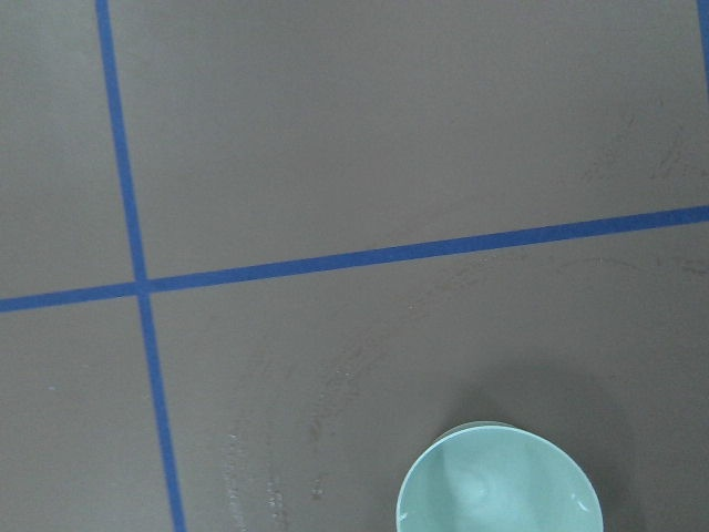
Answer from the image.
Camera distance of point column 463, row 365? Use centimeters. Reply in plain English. Around 34.9 centimetres.
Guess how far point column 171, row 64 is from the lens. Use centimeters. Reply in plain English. That's 37.0 centimetres.
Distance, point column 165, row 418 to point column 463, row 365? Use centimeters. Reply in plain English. That's roughly 22.0 centimetres.
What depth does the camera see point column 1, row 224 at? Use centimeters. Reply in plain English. It's 39.3 centimetres away.
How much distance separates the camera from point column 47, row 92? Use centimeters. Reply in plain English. Roughly 38.4 centimetres.
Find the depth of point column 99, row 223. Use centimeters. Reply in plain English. Roughly 38.2 centimetres from the viewpoint.
